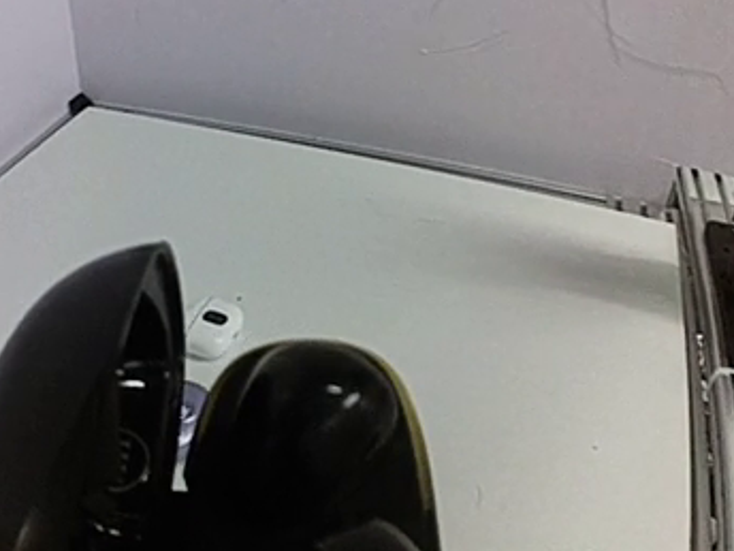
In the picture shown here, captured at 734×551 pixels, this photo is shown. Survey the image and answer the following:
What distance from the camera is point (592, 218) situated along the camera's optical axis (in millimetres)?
720

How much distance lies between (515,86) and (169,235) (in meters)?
0.393

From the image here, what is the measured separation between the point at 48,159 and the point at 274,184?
0.876 feet

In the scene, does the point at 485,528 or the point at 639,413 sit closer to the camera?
the point at 485,528

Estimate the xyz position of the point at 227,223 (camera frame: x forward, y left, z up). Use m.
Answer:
(0.677, 0.132, 0.049)

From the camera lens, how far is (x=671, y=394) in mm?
537

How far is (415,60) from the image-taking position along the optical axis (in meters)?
0.759

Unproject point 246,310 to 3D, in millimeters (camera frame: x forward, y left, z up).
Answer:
(586, 98, -29)

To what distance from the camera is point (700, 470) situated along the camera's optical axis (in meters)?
0.478

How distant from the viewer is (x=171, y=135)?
80.6cm

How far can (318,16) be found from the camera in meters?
0.751

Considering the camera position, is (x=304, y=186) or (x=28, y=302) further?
(x=304, y=186)

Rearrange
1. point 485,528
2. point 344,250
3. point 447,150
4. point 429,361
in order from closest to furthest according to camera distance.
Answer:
1. point 485,528
2. point 429,361
3. point 344,250
4. point 447,150

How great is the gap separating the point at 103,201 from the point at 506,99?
0.439 metres

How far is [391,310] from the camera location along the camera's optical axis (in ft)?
1.959

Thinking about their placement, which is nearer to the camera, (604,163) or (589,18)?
(589,18)

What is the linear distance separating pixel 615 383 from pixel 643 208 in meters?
0.314

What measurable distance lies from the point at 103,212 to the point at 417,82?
1.185 feet

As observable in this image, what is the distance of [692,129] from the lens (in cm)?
72.8

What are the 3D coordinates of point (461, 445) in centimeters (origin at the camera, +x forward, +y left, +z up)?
(49.3, -6.6, -11.8)

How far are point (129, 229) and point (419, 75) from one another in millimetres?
350

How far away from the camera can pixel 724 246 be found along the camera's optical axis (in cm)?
65.7

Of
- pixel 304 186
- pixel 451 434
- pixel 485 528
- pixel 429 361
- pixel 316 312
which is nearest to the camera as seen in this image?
pixel 485 528
